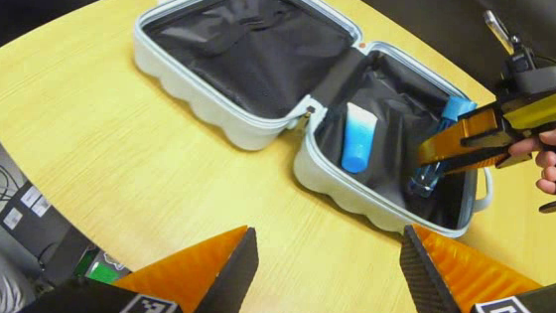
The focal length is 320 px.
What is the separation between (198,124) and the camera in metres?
0.356

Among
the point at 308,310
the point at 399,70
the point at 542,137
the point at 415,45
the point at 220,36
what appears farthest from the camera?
the point at 415,45

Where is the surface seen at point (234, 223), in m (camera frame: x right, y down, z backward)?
(-0.045, 0.077, -0.316)

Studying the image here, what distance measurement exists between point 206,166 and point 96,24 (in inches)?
10.97

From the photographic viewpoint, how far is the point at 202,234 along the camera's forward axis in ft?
0.976

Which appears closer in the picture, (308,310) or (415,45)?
(308,310)

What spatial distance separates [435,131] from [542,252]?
0.360 m

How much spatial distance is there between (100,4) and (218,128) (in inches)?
11.54

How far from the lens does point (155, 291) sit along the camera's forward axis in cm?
9.6

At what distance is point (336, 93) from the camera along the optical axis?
35.3cm

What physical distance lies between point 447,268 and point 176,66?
30.3cm

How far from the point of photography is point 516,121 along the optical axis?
203 mm

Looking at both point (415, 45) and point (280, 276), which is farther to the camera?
point (415, 45)

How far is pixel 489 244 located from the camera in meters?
0.400

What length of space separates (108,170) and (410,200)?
34.9 centimetres

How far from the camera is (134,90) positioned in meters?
0.343

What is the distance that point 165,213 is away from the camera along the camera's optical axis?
29.5cm

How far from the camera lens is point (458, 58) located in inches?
26.57

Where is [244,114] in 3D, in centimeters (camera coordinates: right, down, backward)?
(-3.2, -4.4, -30.1)

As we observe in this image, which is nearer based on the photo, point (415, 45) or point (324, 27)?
point (324, 27)

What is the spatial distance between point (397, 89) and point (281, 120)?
0.974ft

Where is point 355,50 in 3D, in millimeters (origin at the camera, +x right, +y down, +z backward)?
(111, -174, -424)

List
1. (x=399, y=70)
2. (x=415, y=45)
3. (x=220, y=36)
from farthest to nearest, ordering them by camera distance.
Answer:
(x=415, y=45), (x=399, y=70), (x=220, y=36)
